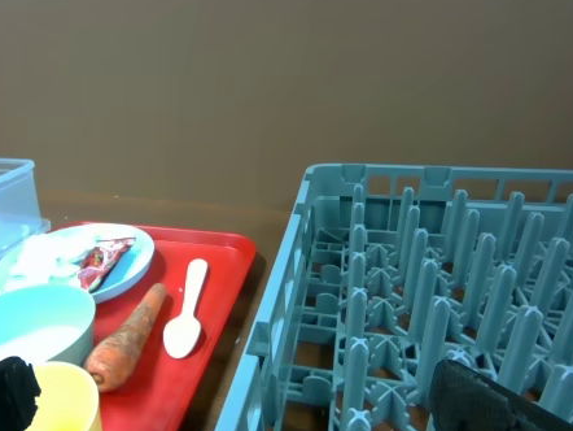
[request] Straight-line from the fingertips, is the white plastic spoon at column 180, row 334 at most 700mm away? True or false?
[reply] true
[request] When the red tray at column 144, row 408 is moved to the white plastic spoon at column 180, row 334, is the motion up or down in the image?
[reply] up
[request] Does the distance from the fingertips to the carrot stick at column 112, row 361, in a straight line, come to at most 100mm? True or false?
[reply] false
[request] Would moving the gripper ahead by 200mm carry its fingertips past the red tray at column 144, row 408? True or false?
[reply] true
